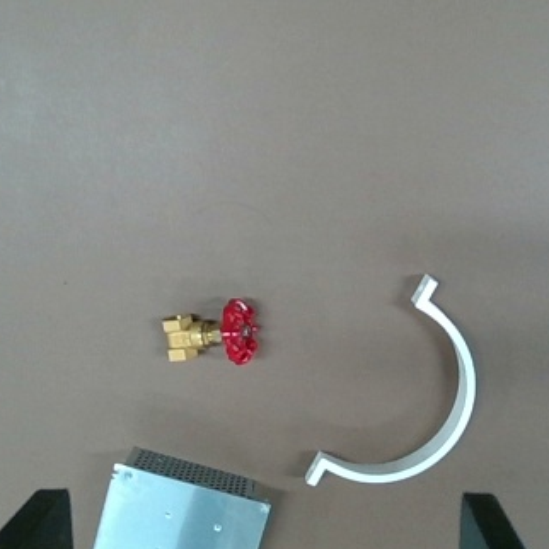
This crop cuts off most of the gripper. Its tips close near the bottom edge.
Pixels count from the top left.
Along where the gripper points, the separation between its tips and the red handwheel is 0.349 meters.
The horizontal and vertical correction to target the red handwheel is 0.043 meters to the left and 0.004 meters up.
